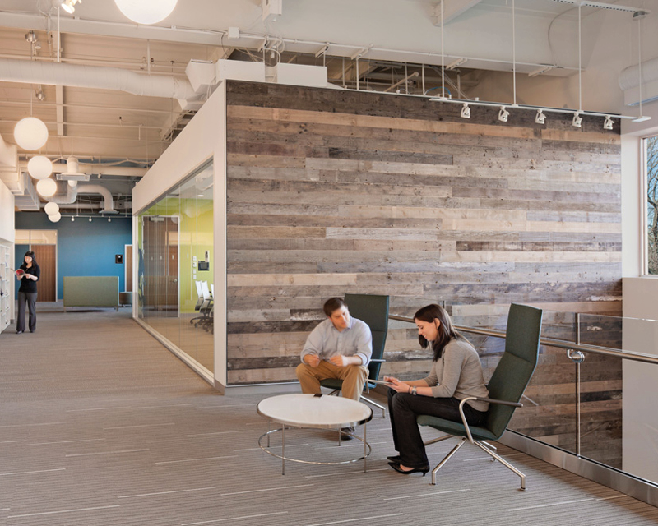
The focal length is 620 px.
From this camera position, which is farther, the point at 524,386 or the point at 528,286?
the point at 528,286

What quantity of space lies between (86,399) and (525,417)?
440 cm

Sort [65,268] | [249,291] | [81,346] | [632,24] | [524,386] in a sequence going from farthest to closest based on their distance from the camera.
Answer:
[65,268] → [81,346] → [632,24] → [249,291] → [524,386]

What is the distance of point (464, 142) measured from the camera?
7457mm

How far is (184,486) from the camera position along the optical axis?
13.0 feet

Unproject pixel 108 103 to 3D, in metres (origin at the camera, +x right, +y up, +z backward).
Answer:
(-4.01, 2.91, -11.38)

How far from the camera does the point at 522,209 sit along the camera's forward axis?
25.4 feet

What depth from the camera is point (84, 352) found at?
10.1m

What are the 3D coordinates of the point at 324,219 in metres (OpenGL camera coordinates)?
(-0.05, 0.49, -6.95)

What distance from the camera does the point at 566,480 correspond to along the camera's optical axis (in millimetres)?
4047

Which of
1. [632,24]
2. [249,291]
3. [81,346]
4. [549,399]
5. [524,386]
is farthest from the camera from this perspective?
[81,346]

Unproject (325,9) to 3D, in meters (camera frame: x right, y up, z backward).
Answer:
(-0.04, 2.88, -7.09)

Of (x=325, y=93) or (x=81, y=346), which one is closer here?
(x=325, y=93)

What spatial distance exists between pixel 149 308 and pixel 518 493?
10.4 metres

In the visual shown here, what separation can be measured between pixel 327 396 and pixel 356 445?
492mm

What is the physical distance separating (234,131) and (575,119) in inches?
158

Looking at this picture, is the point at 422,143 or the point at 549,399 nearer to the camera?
the point at 549,399

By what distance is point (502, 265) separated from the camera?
768 cm

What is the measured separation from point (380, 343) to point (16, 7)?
16.5 ft

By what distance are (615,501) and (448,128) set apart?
4768 millimetres

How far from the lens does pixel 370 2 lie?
7250mm

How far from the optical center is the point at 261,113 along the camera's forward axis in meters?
6.72

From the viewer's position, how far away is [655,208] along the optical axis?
8.45m
